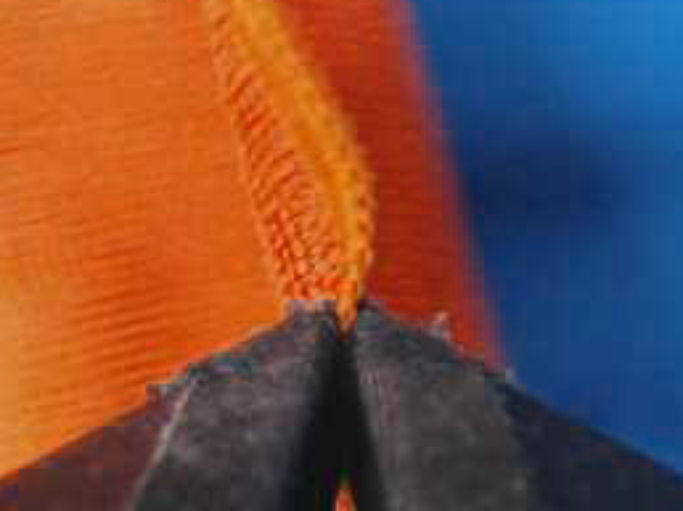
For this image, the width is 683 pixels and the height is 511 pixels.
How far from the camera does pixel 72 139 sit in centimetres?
20.7

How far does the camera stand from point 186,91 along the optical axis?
8.20 inches

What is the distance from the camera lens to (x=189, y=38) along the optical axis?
211 mm

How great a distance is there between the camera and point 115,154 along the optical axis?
0.677 feet

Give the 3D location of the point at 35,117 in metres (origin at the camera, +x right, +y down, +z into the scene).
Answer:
(-0.037, -0.017, 0.208)

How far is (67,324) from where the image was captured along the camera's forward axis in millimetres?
201

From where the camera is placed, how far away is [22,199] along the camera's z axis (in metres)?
0.206

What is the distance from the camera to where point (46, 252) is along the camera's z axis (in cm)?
20.4

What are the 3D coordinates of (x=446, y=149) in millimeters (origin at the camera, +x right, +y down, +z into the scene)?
(14, -14, 226)

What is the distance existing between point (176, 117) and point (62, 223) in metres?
0.019

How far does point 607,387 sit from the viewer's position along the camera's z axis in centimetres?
21.8

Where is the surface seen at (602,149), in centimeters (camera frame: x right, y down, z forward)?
(3.4, -1.4, 22.4)

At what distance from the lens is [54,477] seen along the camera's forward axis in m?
0.101
